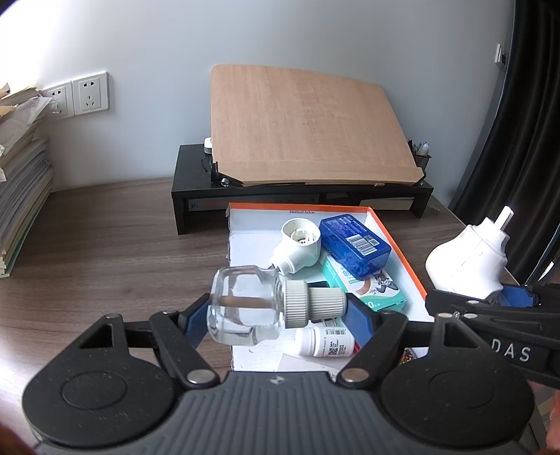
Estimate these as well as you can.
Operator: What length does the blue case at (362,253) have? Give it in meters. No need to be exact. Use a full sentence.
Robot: The real-world length of the blue case at (362,253) comes to approximately 0.10 meters.
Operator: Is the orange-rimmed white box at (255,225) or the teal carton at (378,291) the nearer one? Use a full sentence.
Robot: Comparing how far the orange-rimmed white box at (255,225) and the teal carton at (378,291) are from the camera, the nearer is the teal carton.
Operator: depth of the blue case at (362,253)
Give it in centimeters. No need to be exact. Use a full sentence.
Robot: The blue case at (362,253) is at a depth of 30 centimeters.
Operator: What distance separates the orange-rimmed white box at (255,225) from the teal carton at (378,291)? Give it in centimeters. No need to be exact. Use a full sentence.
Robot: The estimated distance from the teal carton at (378,291) to the orange-rimmed white box at (255,225) is 21 centimeters.
